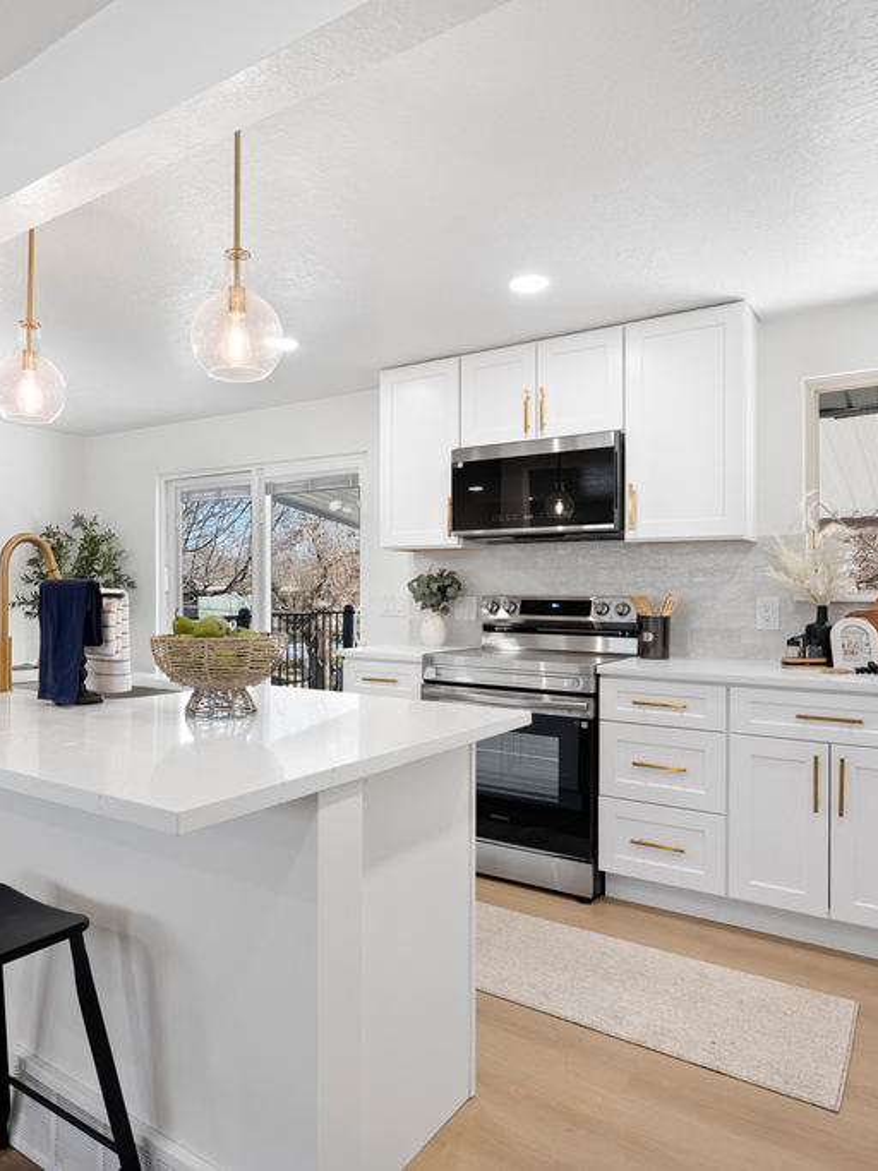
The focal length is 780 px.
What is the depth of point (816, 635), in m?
2.95
